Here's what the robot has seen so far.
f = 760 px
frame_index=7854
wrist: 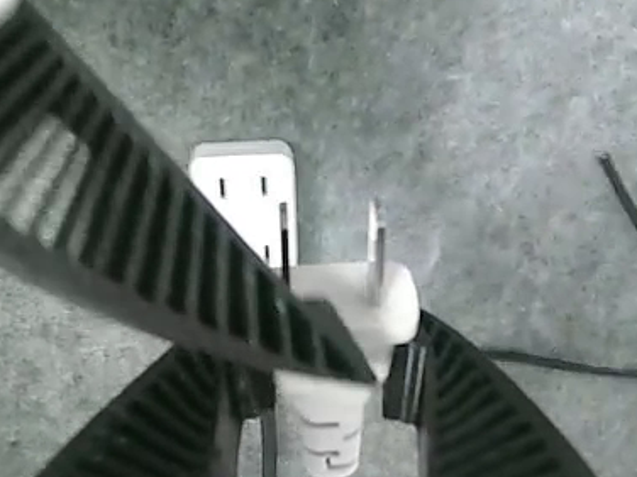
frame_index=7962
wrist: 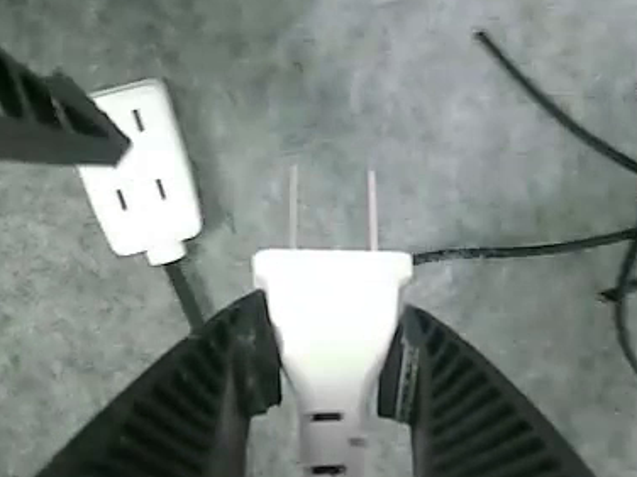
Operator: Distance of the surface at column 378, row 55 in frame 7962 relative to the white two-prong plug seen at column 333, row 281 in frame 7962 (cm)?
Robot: 14.4 cm
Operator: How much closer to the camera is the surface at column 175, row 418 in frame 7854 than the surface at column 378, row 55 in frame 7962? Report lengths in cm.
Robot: 14.9 cm
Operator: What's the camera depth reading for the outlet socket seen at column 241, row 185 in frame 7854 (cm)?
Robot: 22.4 cm
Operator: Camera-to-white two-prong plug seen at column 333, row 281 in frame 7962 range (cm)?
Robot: 12.5 cm
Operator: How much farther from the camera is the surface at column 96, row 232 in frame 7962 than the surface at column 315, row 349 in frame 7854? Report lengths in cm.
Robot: 16.1 cm
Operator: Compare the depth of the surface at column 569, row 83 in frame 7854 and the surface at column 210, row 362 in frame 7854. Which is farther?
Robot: The surface at column 569, row 83 in frame 7854
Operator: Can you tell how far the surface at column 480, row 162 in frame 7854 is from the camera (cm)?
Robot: 24.8 cm
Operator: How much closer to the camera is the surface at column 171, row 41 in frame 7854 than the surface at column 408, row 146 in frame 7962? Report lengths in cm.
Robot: 3.6 cm
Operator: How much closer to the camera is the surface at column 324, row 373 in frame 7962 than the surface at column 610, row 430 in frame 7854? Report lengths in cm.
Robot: 16.9 cm
